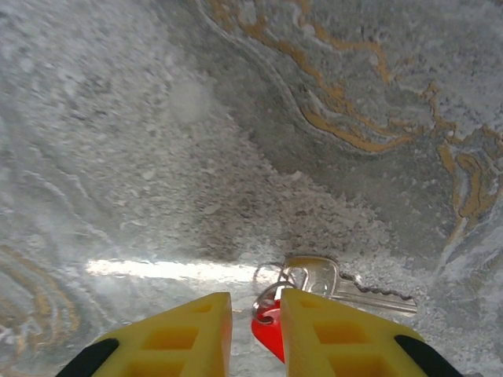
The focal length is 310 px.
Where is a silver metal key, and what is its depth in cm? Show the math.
Location: (320, 279)
Endpoints: (283, 264), (416, 307)
Apparent size = sqrt((416 - 283)^2 + (307 - 264)^2) = 140 px
Physical size ≈ 5.3 cm
Distance from the camera = focal length * physical size / apparent size = 310 * 5.3 / 140 = 11.7 cm
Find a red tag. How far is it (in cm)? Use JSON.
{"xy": [268, 333], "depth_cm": 11.6}
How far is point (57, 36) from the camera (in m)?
0.085
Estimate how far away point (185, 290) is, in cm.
11.1
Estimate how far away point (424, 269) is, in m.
0.108
